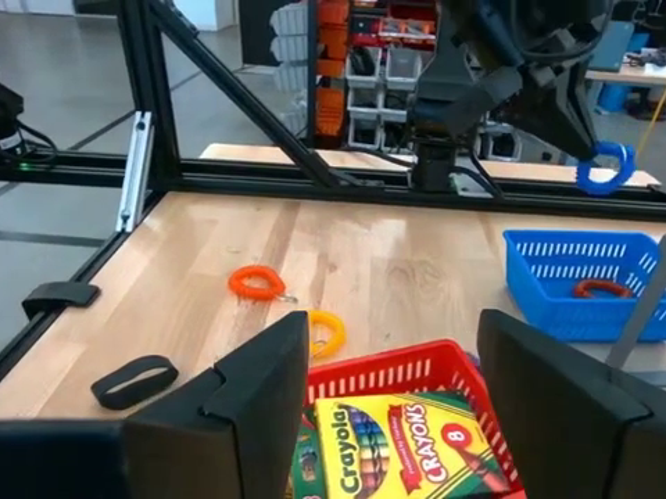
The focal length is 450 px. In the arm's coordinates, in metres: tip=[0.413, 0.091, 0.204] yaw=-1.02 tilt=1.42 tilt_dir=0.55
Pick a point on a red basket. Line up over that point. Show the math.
Red basket: pixel (382, 381)
Spot straight below the gripper: below the image
Error right in the image ≈ 0.016 m
Error up in the image ≈ 0.137 m
Image right, in the arm's axes = (cos(yaw), sin(yaw)) = (cos(-1.02), sin(-1.02)) = (0.523, -0.852)
Image up, in the arm's axes = (-sin(yaw), cos(yaw)) = (0.852, 0.523)
Move = error right × image right + error up × image up = 0.016 × (0.523, -0.852) + 0.137 × (0.852, 0.523) = (0.125, 0.058) m
Target = tip + move = (0.413, 0.091) + (0.125, 0.058) = (0.538, 0.149) m
Distance to move = √(0.125² + 0.058²) = 0.138 m
Lined up to begin with (within 0.02 m)? 0.138 ≥ 0.02, so no
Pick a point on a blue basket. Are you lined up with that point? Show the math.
Blue basket: pixel (590, 279)
Spot straight below the gripper: below the image
Error right in the image ≈ 0.246 m
Error up in the image ≈ 0.307 m
Image right, in the arm's axes = (cos(yaw), sin(yaw)) = (cos(-1.02), sin(-1.02)) = (0.523, -0.852)
Image up, in the arm's axes = (-sin(yaw), cos(yaw)) = (0.852, 0.523)
Move = error right × image right + error up × image up = 0.246 × (0.523, -0.852) + 0.307 × (0.852, 0.523) = (0.390, -0.049) m
Target = tip + move = (0.413, 0.091) + (0.390, -0.049) = (0.803, 0.042) m
Distance to move = √(0.390² + (-0.049)²) = 0.393 m
Lined up (within 0.02 m)? 0.393 ≥ 0.02, so no
